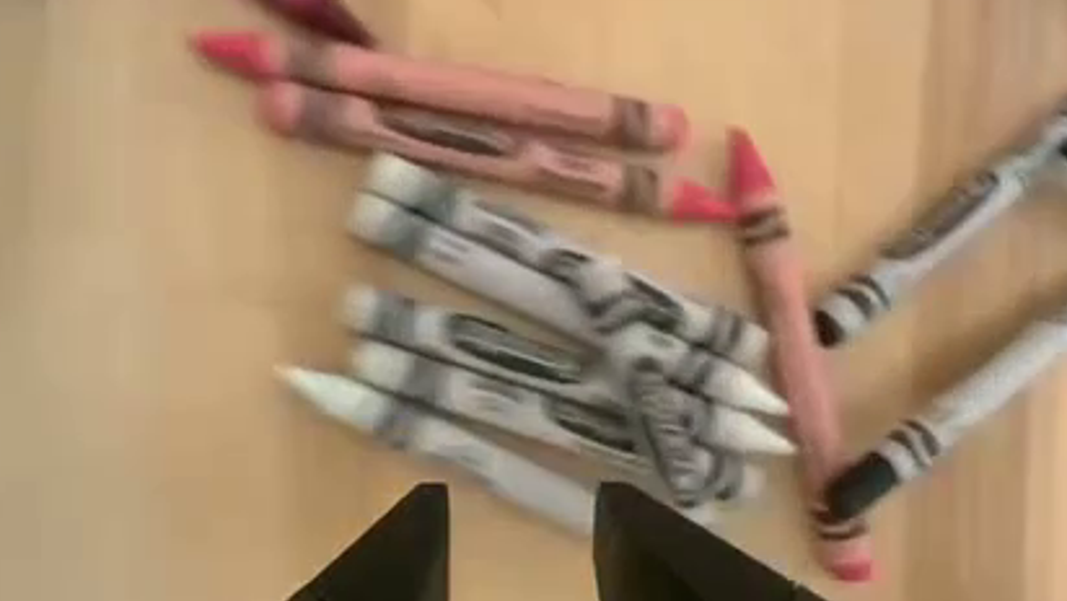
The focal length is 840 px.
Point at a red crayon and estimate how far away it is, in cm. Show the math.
Pixel: (314, 115)
Edge pixels: (263, 101), (730, 207)
Apparent size = √((730 - 263)² + (207 - 101)²) = 479 px
Actual size ≈ 9.1 cm
Distance from the camera = focal length · actual size / apparent size = 840 · 9.1 / 479 = 16.0 cm
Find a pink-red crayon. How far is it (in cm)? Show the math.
Pixel: (762, 224)
Edge pixels: (740, 131), (852, 579)
Apparent size = √((852 - 740)² + (579 - 131)²) = 462 px
Actual size ≈ 9.3 cm
Distance from the camera = focal length · actual size / apparent size = 840 · 9.3 / 462 = 16.9 cm
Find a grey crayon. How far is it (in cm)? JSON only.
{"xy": [982, 198], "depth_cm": 16.9}
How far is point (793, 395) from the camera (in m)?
0.167
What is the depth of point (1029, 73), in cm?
17.5
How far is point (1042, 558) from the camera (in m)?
0.176
